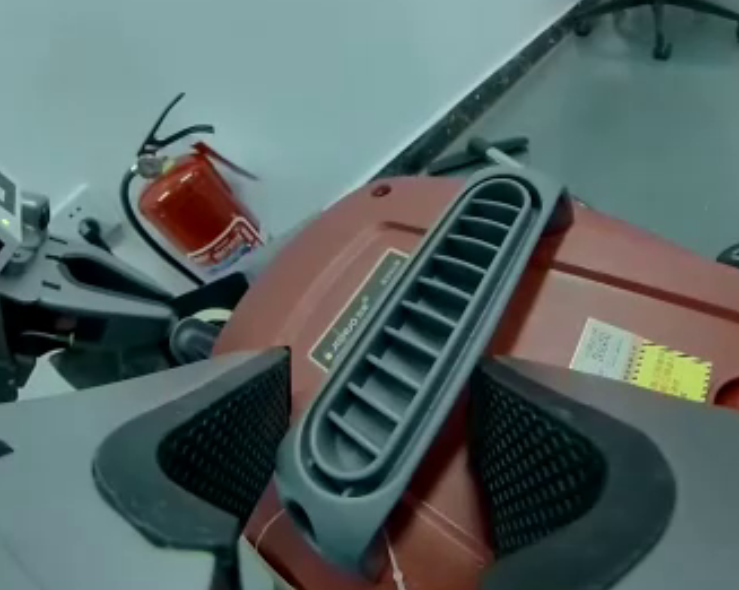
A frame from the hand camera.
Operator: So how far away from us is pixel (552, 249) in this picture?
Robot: about 12.6 centimetres
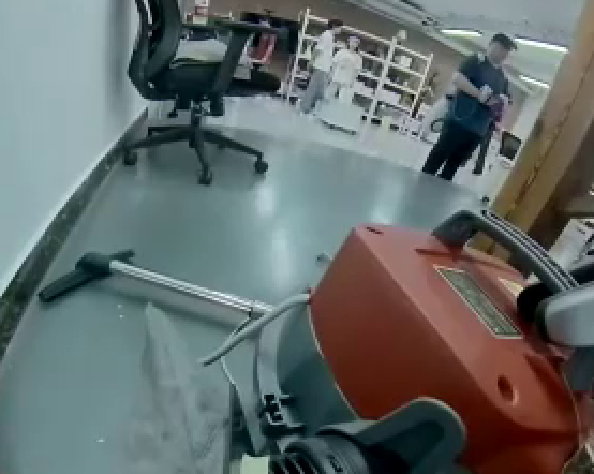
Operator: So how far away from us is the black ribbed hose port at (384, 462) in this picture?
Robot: about 11.8 centimetres
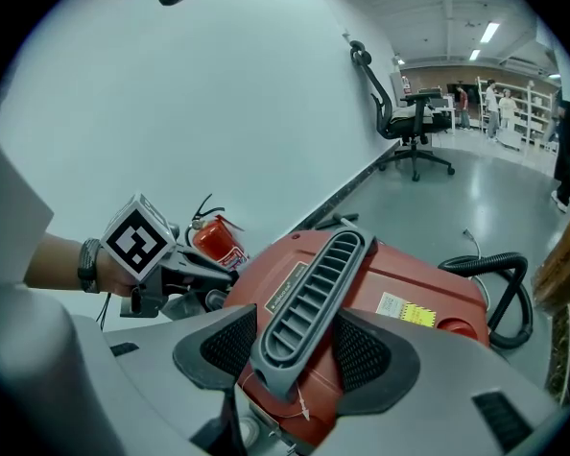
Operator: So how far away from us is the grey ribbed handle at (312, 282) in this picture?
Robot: about 10.0 centimetres
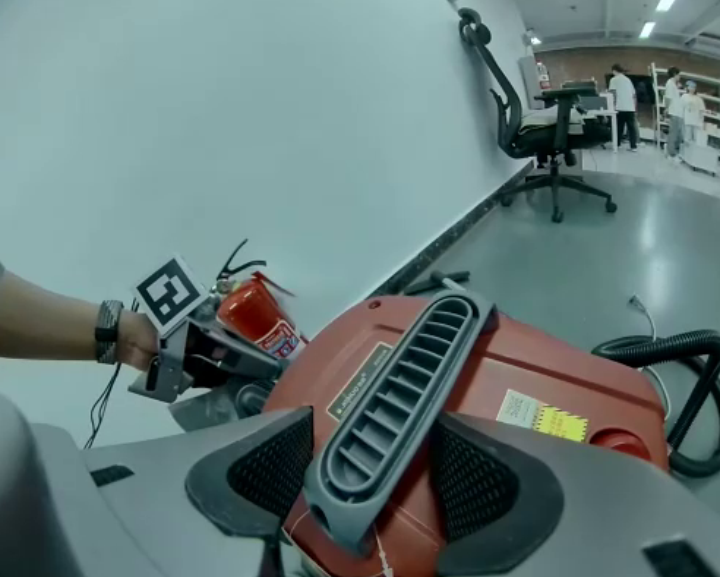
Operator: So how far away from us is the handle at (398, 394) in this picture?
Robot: about 9.4 centimetres
